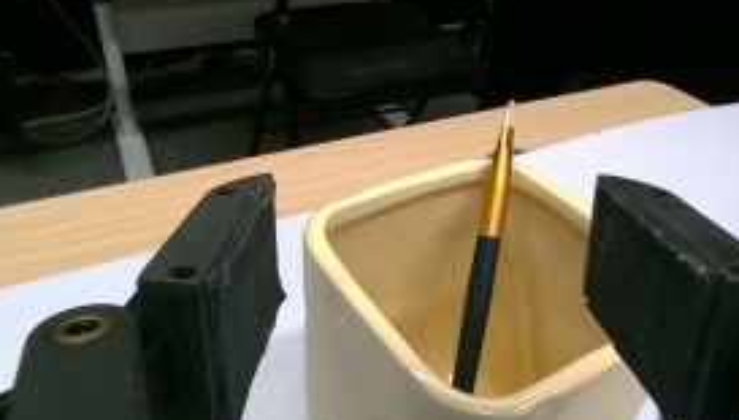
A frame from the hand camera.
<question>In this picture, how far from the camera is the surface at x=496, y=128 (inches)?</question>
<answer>roughly 19.0 in</answer>
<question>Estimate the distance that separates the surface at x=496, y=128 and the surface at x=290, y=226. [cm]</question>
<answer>roughly 22.4 cm</answer>
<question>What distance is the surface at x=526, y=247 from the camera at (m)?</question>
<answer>roughly 0.193 m</answer>
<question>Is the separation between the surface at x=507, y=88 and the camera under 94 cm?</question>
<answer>no</answer>
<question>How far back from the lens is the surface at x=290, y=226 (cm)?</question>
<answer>roughly 33.5 cm</answer>
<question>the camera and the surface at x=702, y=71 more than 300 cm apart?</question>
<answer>no</answer>
